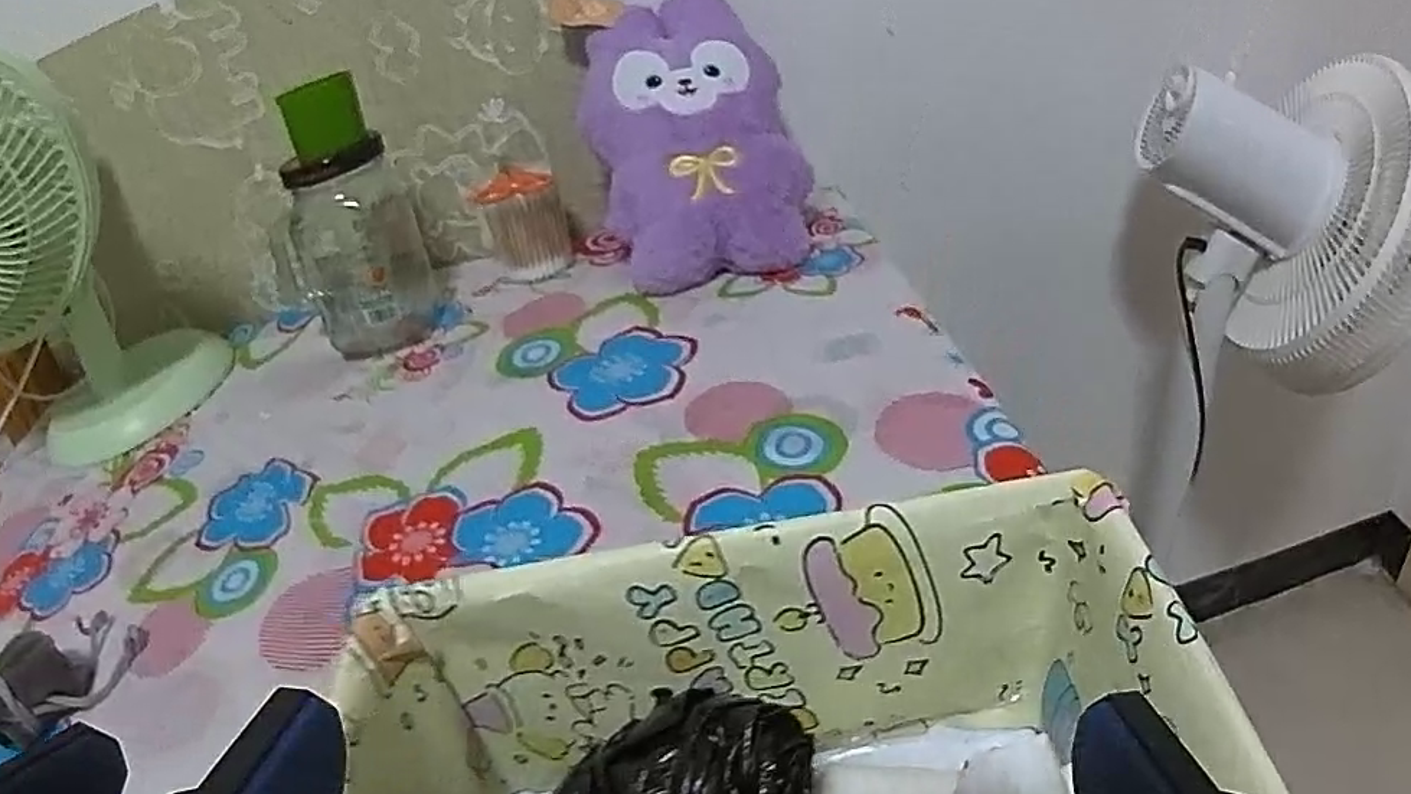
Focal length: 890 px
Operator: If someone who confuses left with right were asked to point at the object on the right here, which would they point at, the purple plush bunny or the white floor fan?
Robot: The purple plush bunny
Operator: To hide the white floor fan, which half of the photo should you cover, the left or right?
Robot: Right
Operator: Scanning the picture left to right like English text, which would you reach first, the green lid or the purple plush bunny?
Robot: The green lid
